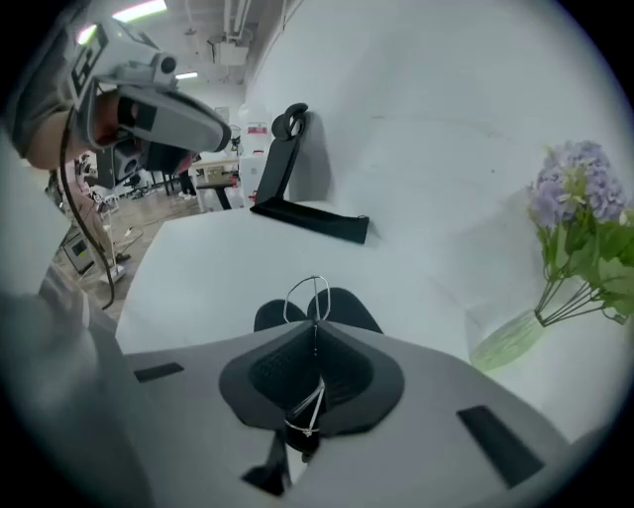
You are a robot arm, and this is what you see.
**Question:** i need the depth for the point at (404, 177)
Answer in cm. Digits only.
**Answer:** 30.2

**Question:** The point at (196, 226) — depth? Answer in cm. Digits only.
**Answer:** 36.0

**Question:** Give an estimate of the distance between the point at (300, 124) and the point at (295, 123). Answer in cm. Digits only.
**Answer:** 2.5

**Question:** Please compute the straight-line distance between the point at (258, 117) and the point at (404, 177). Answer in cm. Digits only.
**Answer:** 145.4

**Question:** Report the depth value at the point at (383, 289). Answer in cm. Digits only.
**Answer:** 26.9

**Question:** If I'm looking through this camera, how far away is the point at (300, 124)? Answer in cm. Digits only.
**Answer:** 60.4

